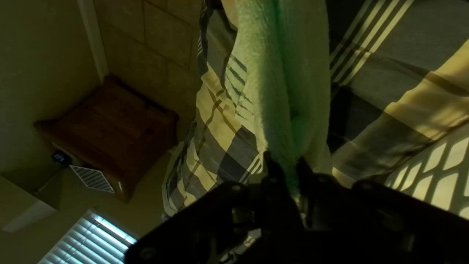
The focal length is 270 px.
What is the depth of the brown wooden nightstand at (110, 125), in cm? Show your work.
Physical size ≈ 68.6 cm
Edges: (78, 165), (137, 93)
Size in the image = sqrt((137 - 78)^2 + (165 - 93)^2) = 93 px
Distance from the camera = focal length * physical size / size in the image = 270 * 68.6 / 93 = 199.2 cm
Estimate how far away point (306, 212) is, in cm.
13.7
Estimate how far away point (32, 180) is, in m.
2.12
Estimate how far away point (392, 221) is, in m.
0.11
